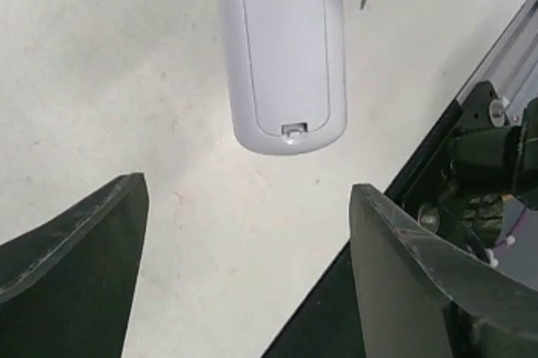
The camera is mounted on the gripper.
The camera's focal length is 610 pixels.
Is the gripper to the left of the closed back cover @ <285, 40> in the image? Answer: Yes.
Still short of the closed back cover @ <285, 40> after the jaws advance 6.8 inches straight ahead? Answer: No.
